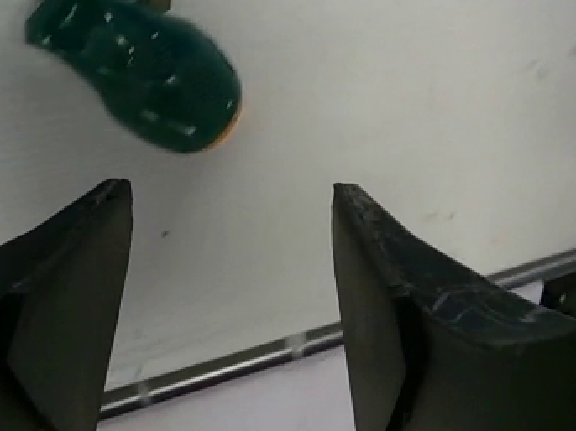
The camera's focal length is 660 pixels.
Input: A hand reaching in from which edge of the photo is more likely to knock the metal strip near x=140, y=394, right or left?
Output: Left
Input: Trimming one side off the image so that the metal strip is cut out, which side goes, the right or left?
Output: Left
